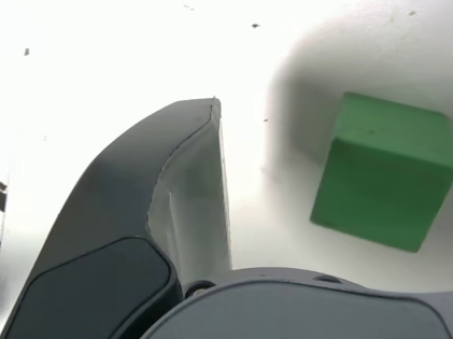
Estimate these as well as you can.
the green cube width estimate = 1.5 inches
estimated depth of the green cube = 5.4 inches
